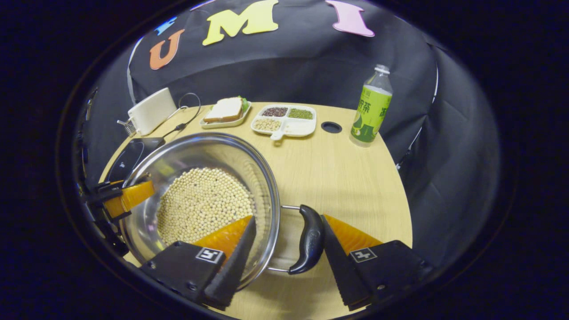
Compare point (269, 179) with point (191, 182): which one is closer to the camera?
point (269, 179)

Camera-to-point (188, 75) range (mm)?
453

Who's closer to the camera, point (404, 124) or point (171, 209)?
point (171, 209)

Depth reading at point (393, 122) (mm)?
540

Find the distance between point (311, 173) and the camera. [mm]
255

Quick check: how far is point (311, 173) from point (404, 124) (mm)?
678

Q: distance between point (188, 75) and point (171, 209) (mm)?
700

How far is it from point (393, 122) over to point (269, 179) (mm)?
721

